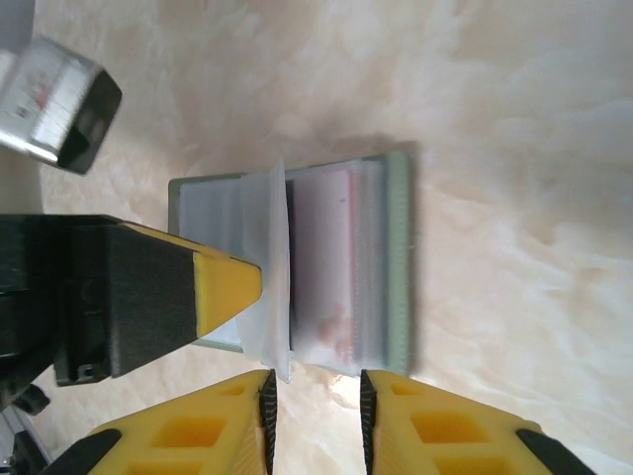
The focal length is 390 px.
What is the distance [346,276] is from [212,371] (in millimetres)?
139

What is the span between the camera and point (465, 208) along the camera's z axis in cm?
16.1

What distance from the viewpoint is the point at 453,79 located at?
16.3 cm

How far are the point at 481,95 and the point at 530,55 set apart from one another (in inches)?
0.83

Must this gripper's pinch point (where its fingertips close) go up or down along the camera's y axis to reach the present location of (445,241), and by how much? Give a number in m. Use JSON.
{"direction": "up", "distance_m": 0.035}

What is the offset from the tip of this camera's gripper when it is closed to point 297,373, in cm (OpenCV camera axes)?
(-1.1, 3.8, 12.2)

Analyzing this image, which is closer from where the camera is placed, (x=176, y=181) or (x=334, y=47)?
(x=334, y=47)

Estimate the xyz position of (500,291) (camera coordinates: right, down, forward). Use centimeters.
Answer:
(7.3, 2.0, 15.3)

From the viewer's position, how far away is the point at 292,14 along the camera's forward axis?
21.5 centimetres

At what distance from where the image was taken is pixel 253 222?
0.685ft

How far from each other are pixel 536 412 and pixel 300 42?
0.21 m

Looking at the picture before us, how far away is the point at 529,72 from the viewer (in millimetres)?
146

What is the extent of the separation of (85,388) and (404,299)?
0.35 metres

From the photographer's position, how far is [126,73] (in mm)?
323

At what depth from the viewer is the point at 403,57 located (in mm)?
176

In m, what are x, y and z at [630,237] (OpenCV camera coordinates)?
(0.105, -0.001, 0.129)

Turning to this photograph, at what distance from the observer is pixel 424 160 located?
0.17 metres

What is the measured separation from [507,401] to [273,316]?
10.5 cm

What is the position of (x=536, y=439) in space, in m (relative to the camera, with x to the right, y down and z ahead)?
(0.034, 0.031, 0.060)

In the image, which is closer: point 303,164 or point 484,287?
point 484,287

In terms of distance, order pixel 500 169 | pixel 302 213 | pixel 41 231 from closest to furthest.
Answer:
pixel 41 231, pixel 500 169, pixel 302 213

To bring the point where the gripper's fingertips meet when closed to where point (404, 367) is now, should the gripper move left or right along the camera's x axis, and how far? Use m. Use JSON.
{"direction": "right", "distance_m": 0.038}

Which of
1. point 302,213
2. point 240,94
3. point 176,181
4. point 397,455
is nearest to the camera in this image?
point 397,455

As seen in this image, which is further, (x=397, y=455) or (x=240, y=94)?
(x=240, y=94)

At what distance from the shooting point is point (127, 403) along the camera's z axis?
324 millimetres

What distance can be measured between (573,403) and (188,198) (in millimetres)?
226

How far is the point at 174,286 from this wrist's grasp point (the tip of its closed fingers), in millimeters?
84
